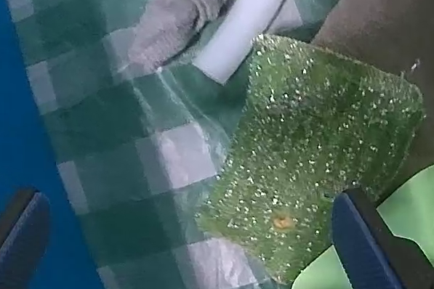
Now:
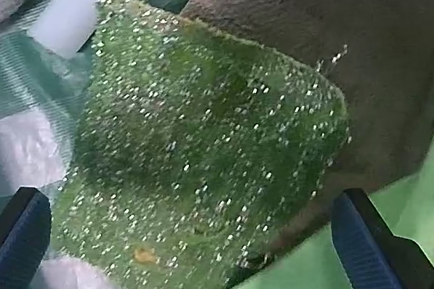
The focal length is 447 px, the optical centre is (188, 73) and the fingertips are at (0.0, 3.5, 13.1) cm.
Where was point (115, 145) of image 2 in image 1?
[269, 136]
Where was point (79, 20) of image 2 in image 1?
[231, 56]
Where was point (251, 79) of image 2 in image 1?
[360, 85]
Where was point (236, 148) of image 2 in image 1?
[352, 131]
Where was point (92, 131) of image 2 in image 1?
[250, 129]
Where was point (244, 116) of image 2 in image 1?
[357, 110]
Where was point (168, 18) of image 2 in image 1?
[308, 48]
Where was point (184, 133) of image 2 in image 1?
[318, 124]
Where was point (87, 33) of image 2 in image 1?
[236, 64]
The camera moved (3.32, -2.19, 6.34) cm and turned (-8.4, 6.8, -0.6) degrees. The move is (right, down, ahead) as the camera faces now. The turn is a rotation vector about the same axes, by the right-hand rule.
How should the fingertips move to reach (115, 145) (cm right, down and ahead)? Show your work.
Same point in image 1: (269, 136)
Lens distortion: small
Without the rotation = (269, 136) rotated by (8.4, -6.8, 0.6) degrees = (214, 70)
Shift in x = 214 − 115 = 99 px
Pixels from centre = 214 − 188 = 26 px
Depth = (focal length × move right − pixels from centre × move ahead) ÷ shift = (447 × 3.32 − 26 × 6.34) ÷ 99 = (1484.04 − 164.84) ÷ 99 = 1319.2 ÷ 99 = 13.3 cm
Right of the camera = (x − centre x) × depth ÷ focal length = (115 − 188) × 13.3 ÷ 447 = -2.2 cm
Down from the camera = (y − centre y) × depth ÷ focal length = (145 − 73) × 13.3 ÷ 447 = 2.1 cm
From the fingertips = (right, down, depth) − fingertips = (-2.2, 2.1, 13.3) − (0.0, 3.5, 13.1) = (-2.2, -1.4, 0.2) cm
Between the fingers? maybe
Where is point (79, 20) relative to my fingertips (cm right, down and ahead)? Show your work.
Same point in image 1: (231, 56)
Lens distortion: small
Without the rotation = (231, 56) rotated by (8.4, -6.8, 0.6) degrees = (179, -10)
Shift in x = 179 − 79 = 100 px
Pixels from centre = 179 − 188 = -9 px
Depth = (focal length × move right − pixels from centre × move ahead) ÷ shift = (447 × 3.32 − (-9) × 6.34) ÷ 100 = (1484.04 − (-57.06)) ÷ 100 = 1541.1 ÷ 100 = 15.4 cm
Right of the camera = (x − centre x) × depth ÷ focal length = (79 − 188) × 15.4 ÷ 447 = -3.8 cm
Down from the camera = (y − centre y) × depth ÷ focal length = (20 − 73) × 15.4 ÷ 447 = -1.8 cm
From the fingertips = (right, down, depth) − fingertips = (-3.8, -1.8, 15.4) − (0.0, 3.5, 13.1) = (-3.8, -5.3, 2.3) cm
Between the fingers? no
